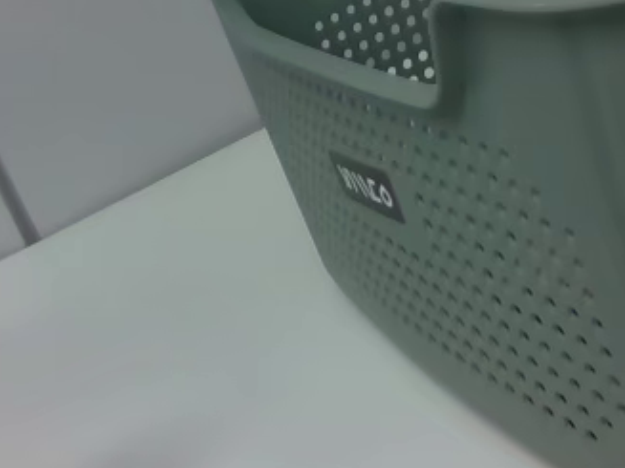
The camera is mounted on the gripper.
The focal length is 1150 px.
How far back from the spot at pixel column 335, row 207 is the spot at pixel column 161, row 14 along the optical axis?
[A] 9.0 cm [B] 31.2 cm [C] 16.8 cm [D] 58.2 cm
B
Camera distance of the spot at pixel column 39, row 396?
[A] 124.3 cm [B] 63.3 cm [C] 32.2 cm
B
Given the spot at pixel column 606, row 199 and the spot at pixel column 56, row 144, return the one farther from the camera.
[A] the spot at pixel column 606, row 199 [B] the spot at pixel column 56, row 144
B
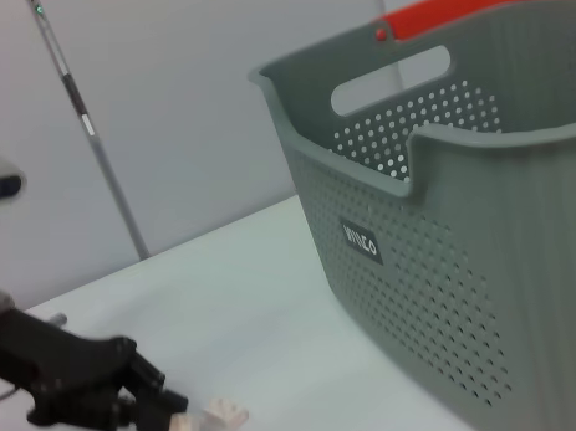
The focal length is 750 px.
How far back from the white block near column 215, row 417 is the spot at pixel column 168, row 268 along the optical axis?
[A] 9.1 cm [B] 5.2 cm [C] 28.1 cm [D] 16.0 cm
C
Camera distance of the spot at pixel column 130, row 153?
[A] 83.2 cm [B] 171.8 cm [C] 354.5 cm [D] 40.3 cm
A
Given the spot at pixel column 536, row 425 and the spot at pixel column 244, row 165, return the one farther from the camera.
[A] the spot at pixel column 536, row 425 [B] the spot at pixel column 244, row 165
B
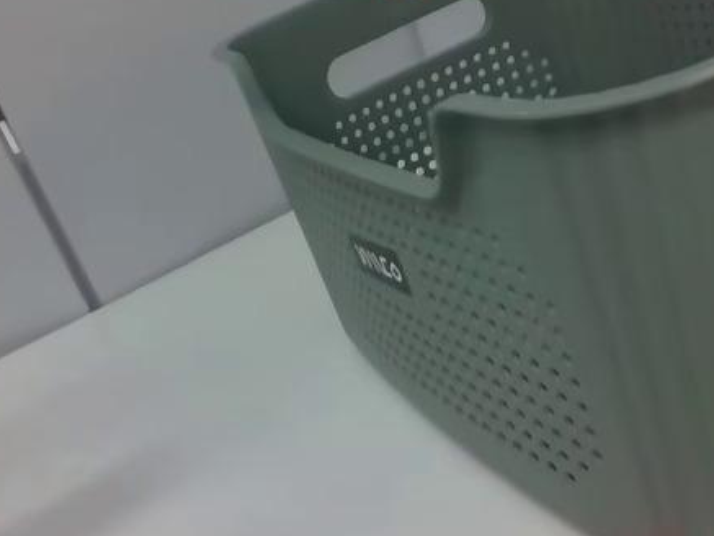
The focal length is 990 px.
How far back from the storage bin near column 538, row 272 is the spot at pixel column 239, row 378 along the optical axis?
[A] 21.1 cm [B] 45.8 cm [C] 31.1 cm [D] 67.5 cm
C
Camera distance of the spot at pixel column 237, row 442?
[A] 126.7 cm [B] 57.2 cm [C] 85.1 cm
B
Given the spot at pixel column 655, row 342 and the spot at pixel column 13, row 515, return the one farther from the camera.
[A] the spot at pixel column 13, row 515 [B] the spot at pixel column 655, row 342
A
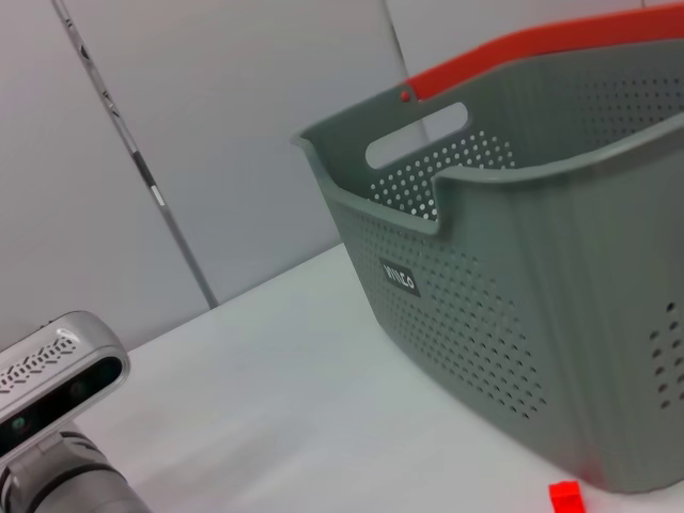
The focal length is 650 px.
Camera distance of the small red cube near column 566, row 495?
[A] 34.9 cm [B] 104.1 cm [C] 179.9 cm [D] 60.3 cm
A
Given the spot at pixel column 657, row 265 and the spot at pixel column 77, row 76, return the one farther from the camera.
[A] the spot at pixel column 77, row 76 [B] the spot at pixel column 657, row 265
A
